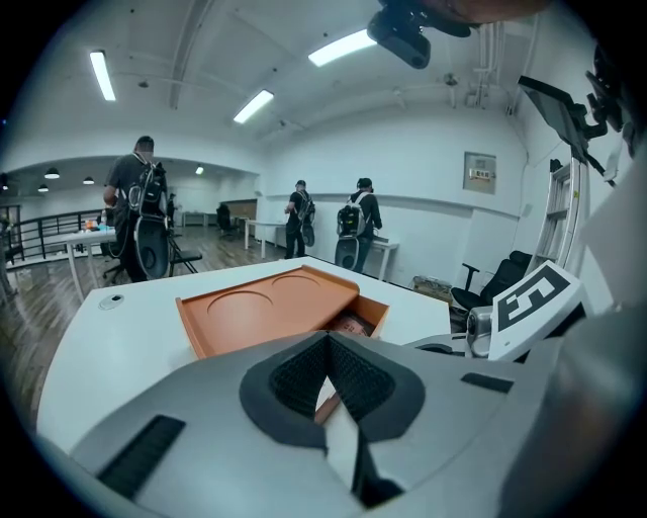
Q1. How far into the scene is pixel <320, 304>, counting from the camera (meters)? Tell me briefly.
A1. Somewhere near 0.21 m.

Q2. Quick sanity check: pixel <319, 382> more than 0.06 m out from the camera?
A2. Yes.

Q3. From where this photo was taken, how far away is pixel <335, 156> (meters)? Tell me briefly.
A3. It's roughly 2.63 m from the lens.

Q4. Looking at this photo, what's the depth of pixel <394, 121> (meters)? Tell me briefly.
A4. 1.86 m from the camera.

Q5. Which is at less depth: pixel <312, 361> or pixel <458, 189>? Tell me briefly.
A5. Pixel <312, 361>.

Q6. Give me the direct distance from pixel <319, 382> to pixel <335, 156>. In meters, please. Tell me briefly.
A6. Roughly 3.26 m in a straight line.

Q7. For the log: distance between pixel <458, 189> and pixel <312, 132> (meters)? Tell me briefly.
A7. approx 3.06 m

